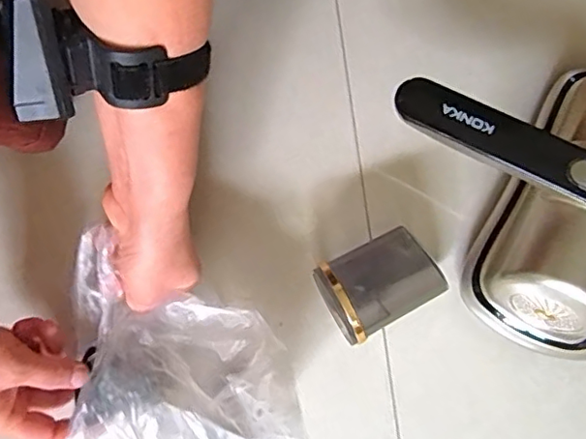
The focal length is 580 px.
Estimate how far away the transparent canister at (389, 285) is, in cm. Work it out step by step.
Opposite edges: (329, 310), (427, 253)
Actual span ≈ 8.8 cm
Span in the image = √((427 − 329)² + (310 − 253)²) = 113 px
Distance = focal length × actual span ÷ span in the image = 580 × 8.8 ÷ 113 = 45.2 cm
